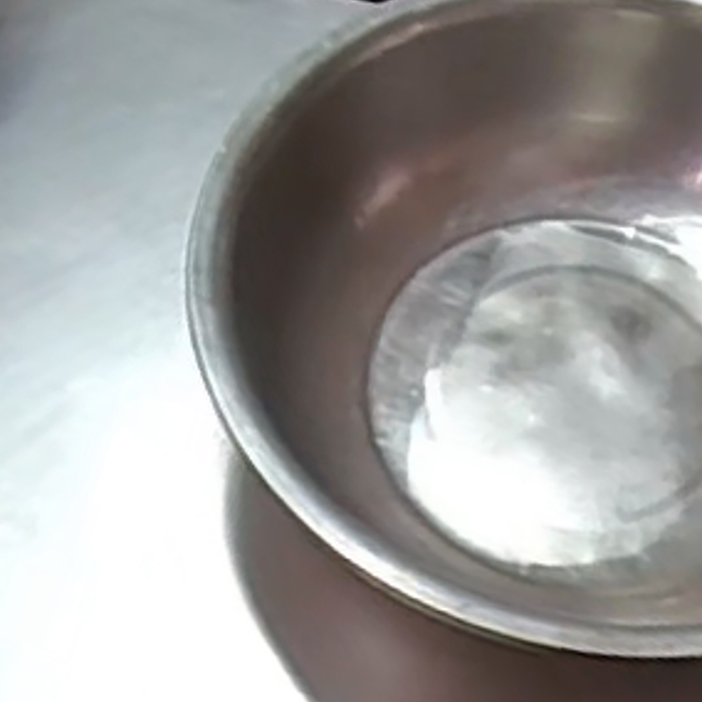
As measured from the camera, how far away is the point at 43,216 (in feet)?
2.659

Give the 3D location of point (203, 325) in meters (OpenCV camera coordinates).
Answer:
(-0.064, -0.012, 0.640)

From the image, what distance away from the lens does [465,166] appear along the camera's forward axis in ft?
2.519

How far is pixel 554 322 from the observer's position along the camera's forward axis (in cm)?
78.4

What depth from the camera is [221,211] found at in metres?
0.667

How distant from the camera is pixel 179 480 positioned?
0.732 m

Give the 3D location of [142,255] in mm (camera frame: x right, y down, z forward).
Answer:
(-114, -53, 794)

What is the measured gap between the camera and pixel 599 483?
729mm

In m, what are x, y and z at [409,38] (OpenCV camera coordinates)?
(0.030, -0.165, 0.745)

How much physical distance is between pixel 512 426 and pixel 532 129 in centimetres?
16.5

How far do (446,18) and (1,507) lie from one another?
13.30 inches

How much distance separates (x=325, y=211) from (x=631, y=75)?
19.4cm

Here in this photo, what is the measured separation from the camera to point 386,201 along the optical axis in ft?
2.424

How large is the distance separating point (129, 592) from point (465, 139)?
0.286 m

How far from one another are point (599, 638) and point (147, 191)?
15.71 inches

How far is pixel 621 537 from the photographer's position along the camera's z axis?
2.323ft

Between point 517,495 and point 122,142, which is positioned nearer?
point 517,495

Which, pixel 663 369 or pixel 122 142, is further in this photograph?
pixel 122 142

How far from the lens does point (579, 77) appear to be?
77.4 centimetres

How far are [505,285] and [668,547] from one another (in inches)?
6.95

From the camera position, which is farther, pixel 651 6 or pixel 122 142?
pixel 122 142
